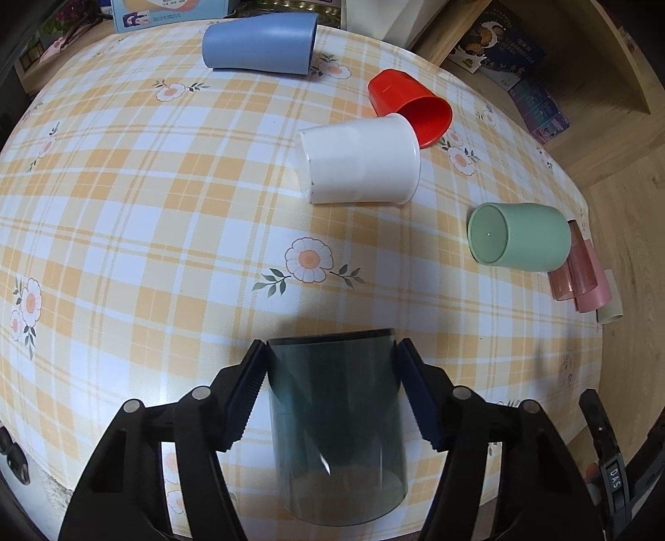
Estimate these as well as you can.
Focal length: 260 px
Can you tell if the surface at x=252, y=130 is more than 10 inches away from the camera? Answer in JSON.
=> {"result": false}
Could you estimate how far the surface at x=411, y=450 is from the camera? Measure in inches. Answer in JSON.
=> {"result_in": 6.1}
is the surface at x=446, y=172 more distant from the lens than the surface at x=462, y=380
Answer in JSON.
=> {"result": true}
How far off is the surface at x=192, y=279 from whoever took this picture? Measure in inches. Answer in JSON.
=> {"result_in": 5.6}
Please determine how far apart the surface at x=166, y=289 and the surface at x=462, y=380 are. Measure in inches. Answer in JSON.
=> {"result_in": 9.0}
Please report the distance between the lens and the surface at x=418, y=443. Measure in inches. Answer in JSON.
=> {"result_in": 6.1}
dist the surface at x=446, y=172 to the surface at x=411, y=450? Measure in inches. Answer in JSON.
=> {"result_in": 9.8}
